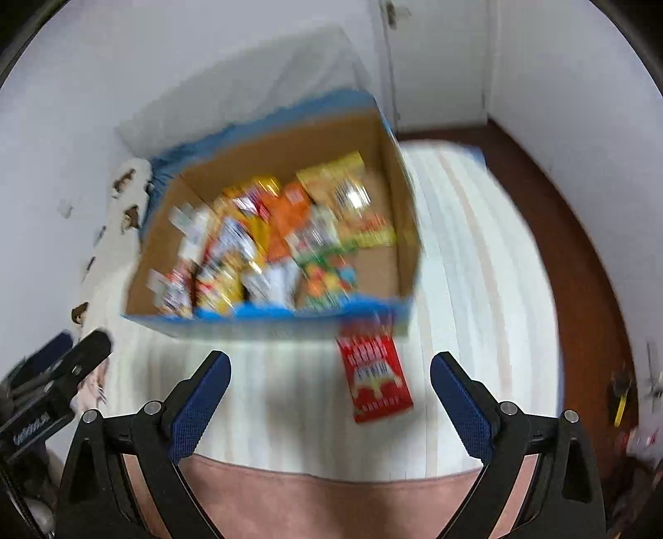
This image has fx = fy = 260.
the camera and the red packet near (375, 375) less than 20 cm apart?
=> no
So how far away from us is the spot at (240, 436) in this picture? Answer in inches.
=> I'd say 10.3 in.
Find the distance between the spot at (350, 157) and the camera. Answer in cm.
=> 32.5 cm or so.
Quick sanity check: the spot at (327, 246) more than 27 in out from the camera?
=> no
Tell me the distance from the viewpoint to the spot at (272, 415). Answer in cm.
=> That's 26.3 cm.
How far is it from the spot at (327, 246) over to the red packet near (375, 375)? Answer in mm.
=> They're about 148 mm apart.
